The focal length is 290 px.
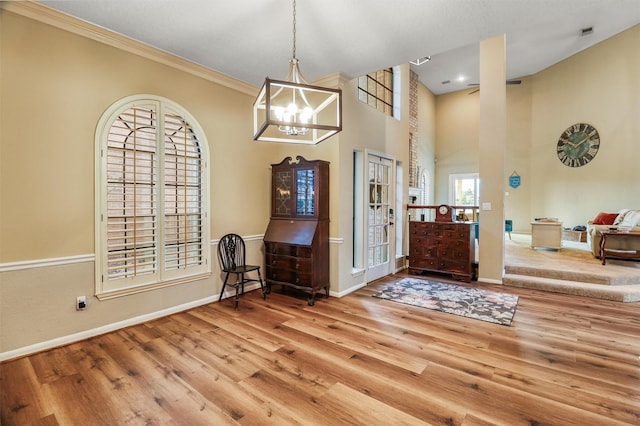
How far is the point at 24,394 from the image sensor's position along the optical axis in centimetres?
205

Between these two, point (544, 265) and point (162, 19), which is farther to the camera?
point (544, 265)

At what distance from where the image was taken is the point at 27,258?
2.59 meters

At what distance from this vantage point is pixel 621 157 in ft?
23.1

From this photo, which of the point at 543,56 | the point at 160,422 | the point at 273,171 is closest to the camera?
the point at 160,422

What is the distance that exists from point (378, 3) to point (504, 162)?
358 centimetres

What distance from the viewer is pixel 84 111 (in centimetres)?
290

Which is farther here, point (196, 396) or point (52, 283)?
point (52, 283)

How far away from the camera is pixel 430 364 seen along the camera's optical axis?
94.7 inches

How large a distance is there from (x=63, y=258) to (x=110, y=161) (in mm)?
1050

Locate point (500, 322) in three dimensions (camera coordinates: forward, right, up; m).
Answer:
(3.24, 2.02, -1.23)

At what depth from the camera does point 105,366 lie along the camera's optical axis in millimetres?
2408

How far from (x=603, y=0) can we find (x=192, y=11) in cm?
379

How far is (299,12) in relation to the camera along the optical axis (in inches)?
106

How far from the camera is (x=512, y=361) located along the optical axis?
245 cm

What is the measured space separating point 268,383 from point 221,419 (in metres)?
0.43

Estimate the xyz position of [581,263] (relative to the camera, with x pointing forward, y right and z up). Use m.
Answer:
(5.09, 4.60, -0.89)

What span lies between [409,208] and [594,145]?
18.8ft

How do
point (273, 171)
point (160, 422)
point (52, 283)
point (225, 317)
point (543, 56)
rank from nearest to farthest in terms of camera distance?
point (160, 422)
point (52, 283)
point (225, 317)
point (273, 171)
point (543, 56)

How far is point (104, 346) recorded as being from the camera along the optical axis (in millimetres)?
2750

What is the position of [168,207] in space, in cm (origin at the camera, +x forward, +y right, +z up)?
(349, -183, 7)

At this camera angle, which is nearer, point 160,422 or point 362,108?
point 160,422

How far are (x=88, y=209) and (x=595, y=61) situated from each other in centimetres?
1105
